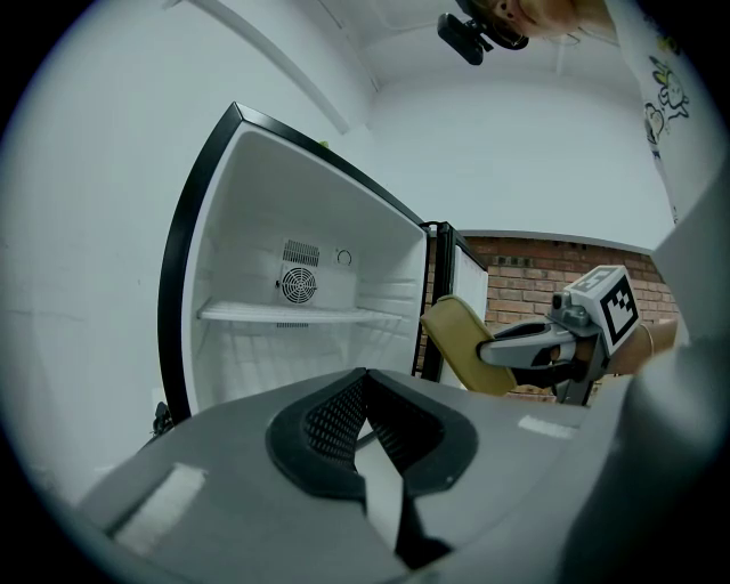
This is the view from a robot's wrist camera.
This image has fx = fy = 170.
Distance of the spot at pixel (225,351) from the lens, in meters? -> 0.273
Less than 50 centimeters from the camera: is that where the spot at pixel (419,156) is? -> No.
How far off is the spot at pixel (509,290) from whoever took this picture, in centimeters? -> 73.9
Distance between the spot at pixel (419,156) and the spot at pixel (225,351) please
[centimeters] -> 123.7
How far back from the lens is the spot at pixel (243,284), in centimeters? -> 29.4
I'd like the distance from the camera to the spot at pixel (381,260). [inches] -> 17.3
